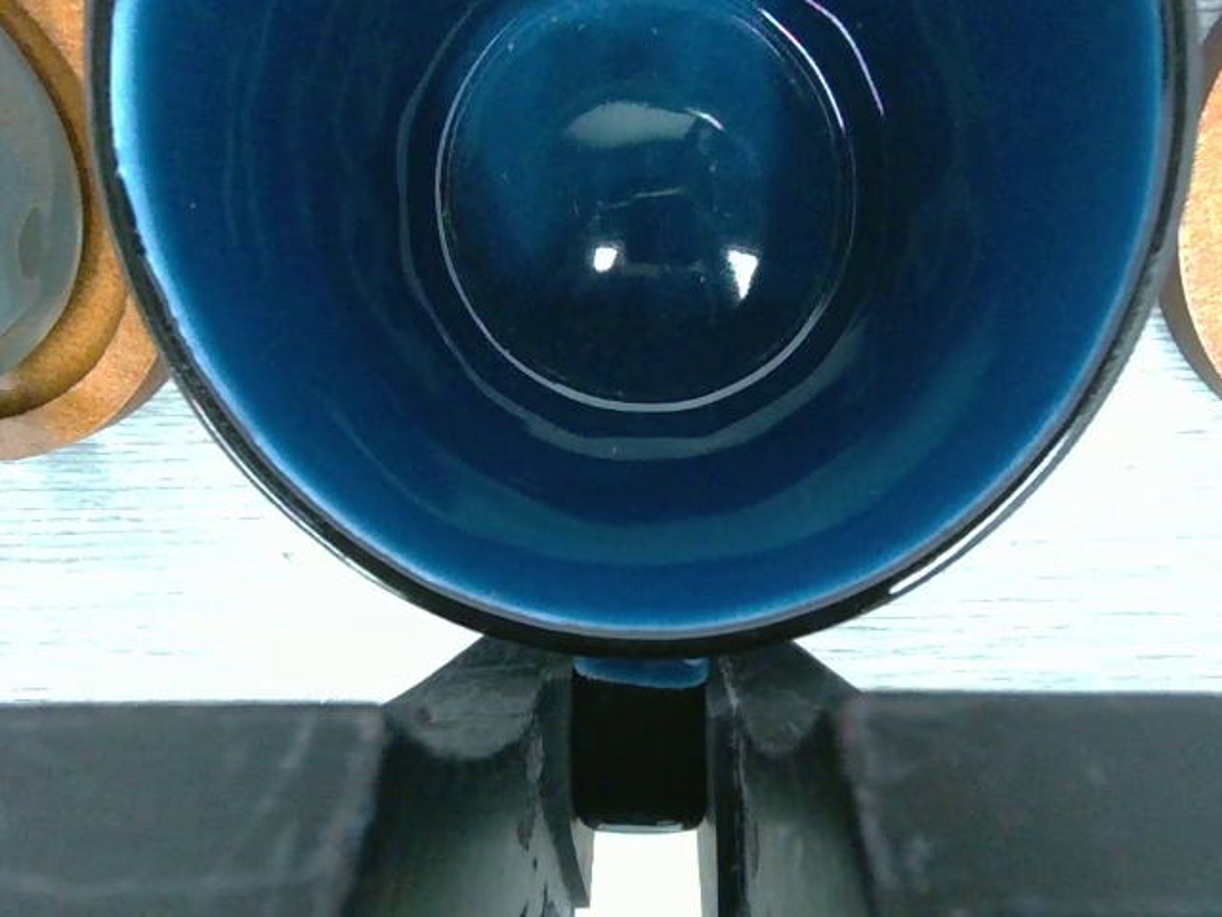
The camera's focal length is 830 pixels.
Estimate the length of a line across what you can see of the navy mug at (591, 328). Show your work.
True span ≈ 9.0 cm
Edges: (153, 328), (1138, 328)
Span in pixels = 1138 − 153 = 985 px
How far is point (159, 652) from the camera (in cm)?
20.2
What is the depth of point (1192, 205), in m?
0.145
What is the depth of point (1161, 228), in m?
0.074
